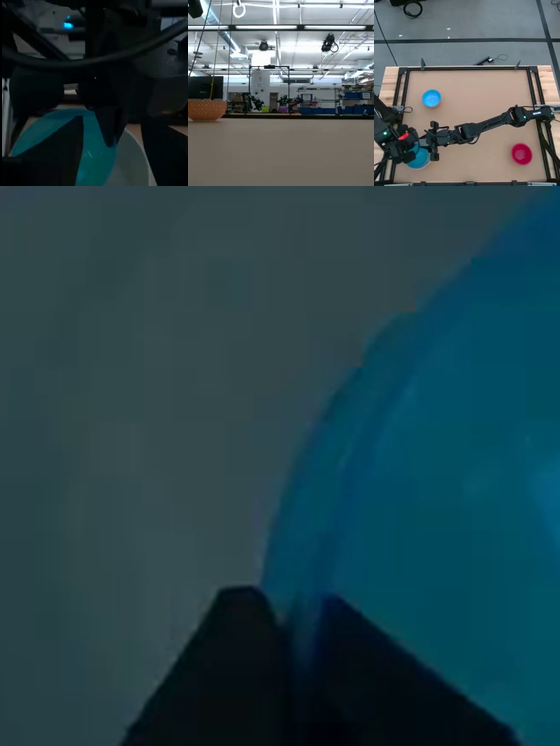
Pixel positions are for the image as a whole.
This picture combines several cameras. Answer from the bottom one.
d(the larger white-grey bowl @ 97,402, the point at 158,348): 16 millimeters
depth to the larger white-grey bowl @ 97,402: 201 millimeters
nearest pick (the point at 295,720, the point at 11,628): The point at 295,720
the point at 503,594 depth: 140 millimeters
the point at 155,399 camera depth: 208 millimeters
